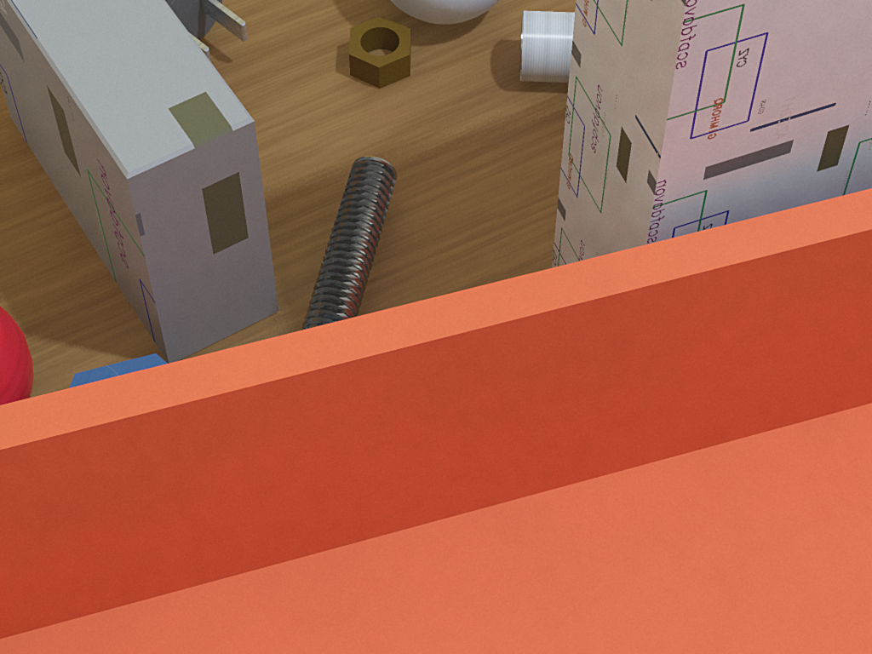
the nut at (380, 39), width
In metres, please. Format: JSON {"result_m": 0.016}
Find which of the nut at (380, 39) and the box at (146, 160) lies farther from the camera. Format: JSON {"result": "nut"}
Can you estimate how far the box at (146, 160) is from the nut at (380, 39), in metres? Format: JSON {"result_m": 0.127}
